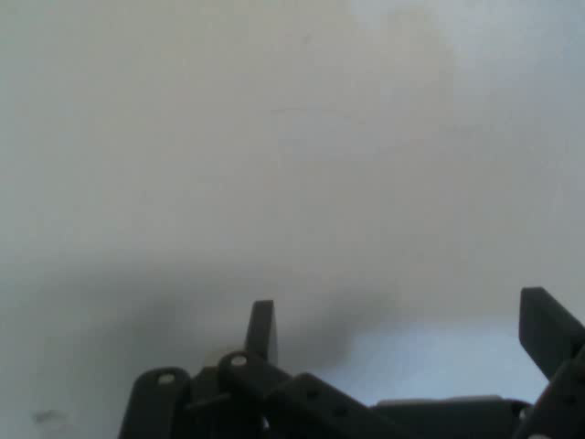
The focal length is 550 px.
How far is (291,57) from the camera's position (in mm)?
226
